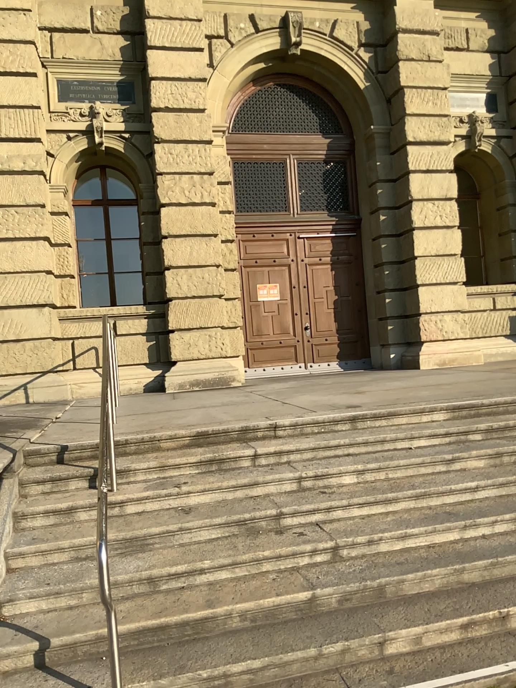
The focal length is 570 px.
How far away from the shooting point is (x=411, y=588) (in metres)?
3.21

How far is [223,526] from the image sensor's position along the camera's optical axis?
142 inches

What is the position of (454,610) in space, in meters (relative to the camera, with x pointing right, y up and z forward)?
(1.07, -1.48, 3.07)

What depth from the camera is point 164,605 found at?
3.03 m

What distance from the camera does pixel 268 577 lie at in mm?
3219

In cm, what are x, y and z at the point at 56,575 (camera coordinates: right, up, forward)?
(-114, -136, 323)

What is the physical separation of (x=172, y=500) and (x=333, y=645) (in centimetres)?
142

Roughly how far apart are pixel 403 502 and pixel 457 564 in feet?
1.97

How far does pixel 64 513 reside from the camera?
3676 millimetres

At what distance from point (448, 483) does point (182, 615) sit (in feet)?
7.21

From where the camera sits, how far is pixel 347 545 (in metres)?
3.49

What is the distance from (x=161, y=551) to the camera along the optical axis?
11.1 ft

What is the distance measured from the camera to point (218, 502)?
3.81 meters

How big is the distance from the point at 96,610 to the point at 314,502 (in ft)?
5.00

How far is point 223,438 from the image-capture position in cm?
445

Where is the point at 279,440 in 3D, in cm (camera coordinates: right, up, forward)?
(18, -83, 450)
